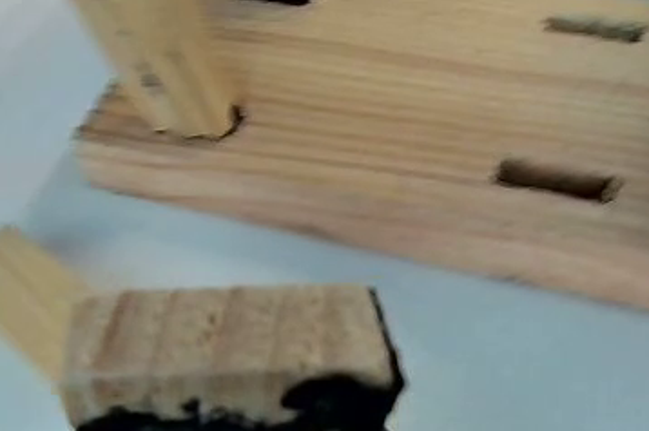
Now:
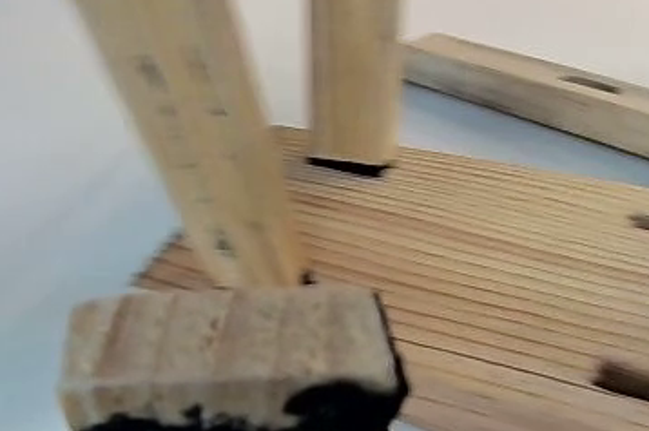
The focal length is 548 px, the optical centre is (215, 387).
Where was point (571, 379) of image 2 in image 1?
[473, 178]
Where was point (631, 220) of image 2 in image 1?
[547, 24]
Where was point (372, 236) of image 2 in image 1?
[299, 66]
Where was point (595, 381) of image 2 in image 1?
[494, 178]
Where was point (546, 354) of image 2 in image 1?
[453, 159]
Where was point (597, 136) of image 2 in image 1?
out of view
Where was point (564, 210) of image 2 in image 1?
[483, 20]
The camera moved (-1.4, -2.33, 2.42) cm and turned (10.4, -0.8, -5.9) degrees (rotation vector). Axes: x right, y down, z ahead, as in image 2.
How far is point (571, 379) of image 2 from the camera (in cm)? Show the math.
Same point in image 1: (473, 178)
Lens distortion: small
With the camera's turn undone = (473, 178) rotated by (-10.4, 0.8, 5.9) degrees = (485, 311)
Shift in x = 485 - 571 = -86 px
Pixels from centre = 485 - 215 = 270 px
Depth = (focal length × move right - pixels from centre × move ahead) / shift = (548 × (-1.4) - 270 × 2.42) / (-86) = (-767.2 - 653.4) / (-86) = -1420.6 / (-86) = 16.5 cm
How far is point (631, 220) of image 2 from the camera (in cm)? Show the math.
Same point in image 1: (547, 24)
Lens distortion: small
With the camera's turn undone = (547, 24) rotated by (-10.4, 0.8, 5.9) degrees = (555, 183)
Shift in x = 555 - 631 = -76 px
Pixels from centre = 555 - 215 = 340 px
Depth = (focal length × move right - pixels from centre × move ahead) / shift = (548 × (-1.4) - 340 × 2.42) / (-76) = (-767.2 - 822.8) / (-76) = -1590 / (-76) = 20.9 cm
